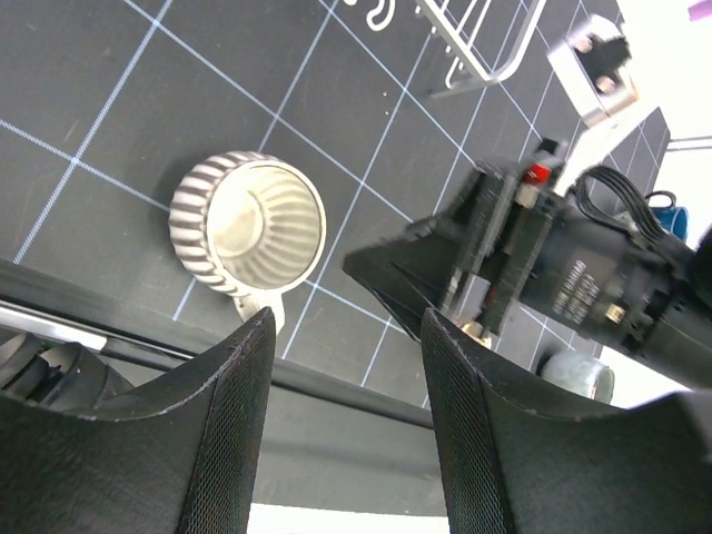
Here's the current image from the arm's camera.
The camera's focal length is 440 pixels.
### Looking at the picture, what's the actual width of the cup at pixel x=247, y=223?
approximately 103 mm

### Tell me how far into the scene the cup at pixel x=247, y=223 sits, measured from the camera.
approximately 347 mm

